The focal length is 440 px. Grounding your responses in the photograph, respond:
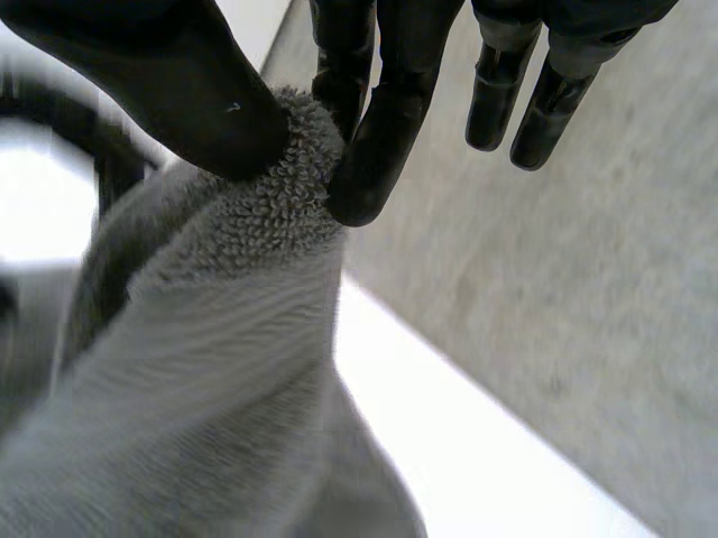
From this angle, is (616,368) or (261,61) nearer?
(616,368)

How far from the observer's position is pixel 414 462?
452 mm

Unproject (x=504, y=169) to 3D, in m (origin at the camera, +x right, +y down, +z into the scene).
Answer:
(0.220, -0.141, 0.650)

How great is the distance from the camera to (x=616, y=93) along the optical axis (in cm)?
57.1

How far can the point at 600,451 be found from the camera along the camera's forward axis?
1.913 ft

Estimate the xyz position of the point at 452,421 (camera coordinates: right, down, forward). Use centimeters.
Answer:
(12.2, 19.6, 55.0)

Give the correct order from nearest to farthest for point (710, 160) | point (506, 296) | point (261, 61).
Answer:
1. point (710, 160)
2. point (506, 296)
3. point (261, 61)

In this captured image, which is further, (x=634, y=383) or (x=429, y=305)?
(x=429, y=305)

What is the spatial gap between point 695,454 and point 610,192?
1.104 feet

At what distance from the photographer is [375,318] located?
27.71 inches

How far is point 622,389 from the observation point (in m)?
0.570

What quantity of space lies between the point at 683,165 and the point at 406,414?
451 mm

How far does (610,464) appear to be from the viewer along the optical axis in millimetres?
576

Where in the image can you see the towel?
(226, 371)

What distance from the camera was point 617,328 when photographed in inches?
22.52

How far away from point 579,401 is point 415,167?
0.424 meters

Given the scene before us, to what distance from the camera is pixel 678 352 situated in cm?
53.7

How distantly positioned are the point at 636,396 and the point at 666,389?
0.113 ft
